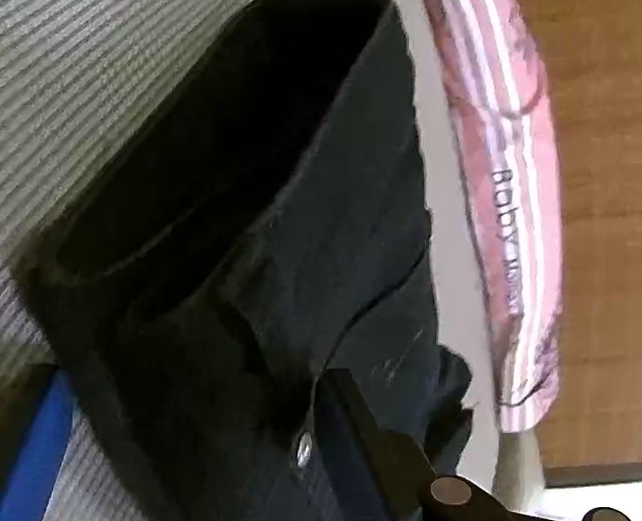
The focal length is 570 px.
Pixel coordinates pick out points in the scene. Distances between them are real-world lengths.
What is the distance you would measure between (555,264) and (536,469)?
520 mm

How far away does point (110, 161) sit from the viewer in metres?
0.137

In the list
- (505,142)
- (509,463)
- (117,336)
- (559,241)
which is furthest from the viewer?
(509,463)

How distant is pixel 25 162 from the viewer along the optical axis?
11.4cm

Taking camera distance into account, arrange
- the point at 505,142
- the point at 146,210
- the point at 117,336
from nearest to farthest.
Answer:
the point at 117,336, the point at 146,210, the point at 505,142

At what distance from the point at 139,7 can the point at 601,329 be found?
929 millimetres

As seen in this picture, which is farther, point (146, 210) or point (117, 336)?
point (146, 210)

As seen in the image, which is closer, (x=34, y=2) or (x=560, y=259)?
(x=34, y=2)

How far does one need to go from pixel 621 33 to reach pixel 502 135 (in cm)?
25.9

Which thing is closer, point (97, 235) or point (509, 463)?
point (97, 235)

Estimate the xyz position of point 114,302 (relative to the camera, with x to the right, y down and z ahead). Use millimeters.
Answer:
(-43, 9, 113)

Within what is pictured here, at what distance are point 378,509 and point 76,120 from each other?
0.110m

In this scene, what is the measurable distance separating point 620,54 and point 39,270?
0.711 meters

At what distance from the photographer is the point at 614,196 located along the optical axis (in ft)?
2.408

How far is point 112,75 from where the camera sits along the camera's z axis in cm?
14.0

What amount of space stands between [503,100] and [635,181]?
1.110 feet

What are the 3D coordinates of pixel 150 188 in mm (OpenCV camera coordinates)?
(-44, -19, 143)

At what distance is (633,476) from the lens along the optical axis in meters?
1.005

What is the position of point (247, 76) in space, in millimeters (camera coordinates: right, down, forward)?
(-24, -62, 185)

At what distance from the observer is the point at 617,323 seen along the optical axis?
0.868m

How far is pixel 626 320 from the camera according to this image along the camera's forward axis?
2.811 feet

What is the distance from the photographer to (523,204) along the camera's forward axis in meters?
0.578

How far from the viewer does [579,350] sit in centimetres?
92.9
